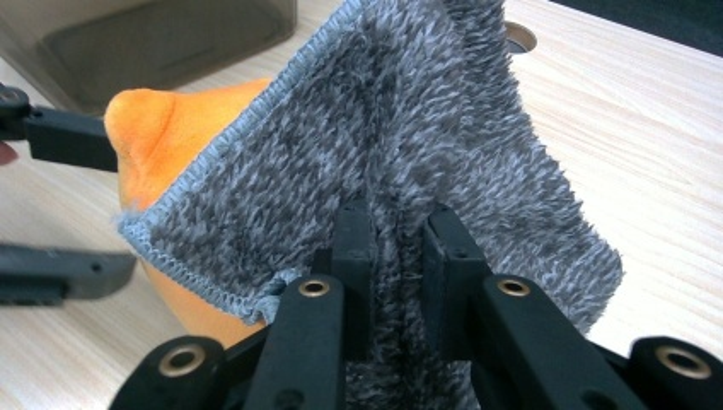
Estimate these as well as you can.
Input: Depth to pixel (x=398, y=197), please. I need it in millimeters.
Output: around 95 millimeters
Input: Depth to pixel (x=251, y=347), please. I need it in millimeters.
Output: around 67 millimeters
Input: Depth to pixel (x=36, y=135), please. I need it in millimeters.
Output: around 138 millimeters
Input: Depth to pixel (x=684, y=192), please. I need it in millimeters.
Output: around 253 millimeters
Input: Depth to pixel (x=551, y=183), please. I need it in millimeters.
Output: around 130 millimeters
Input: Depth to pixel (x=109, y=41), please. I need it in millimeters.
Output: around 234 millimeters
